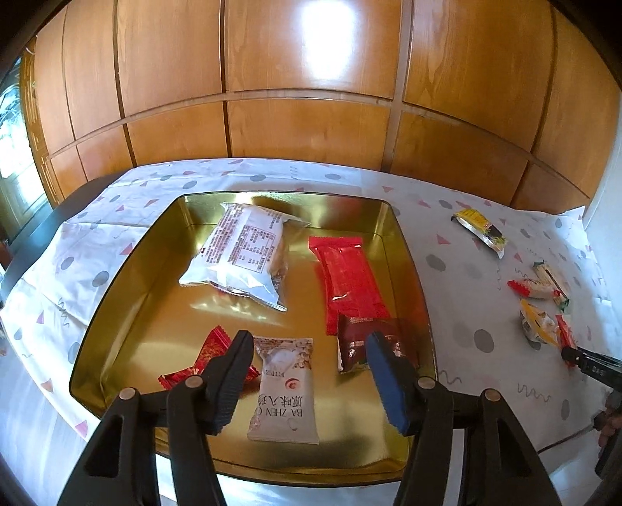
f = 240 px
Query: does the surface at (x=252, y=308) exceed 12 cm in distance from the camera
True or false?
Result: True
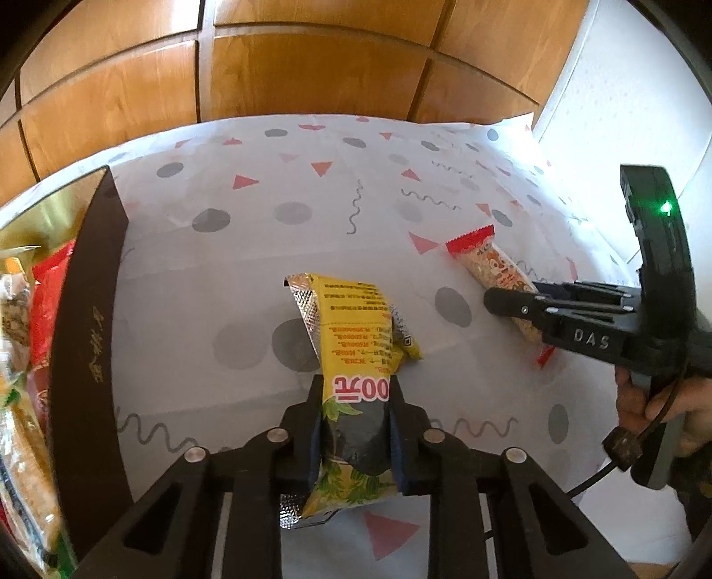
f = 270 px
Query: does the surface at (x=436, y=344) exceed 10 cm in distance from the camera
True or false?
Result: True
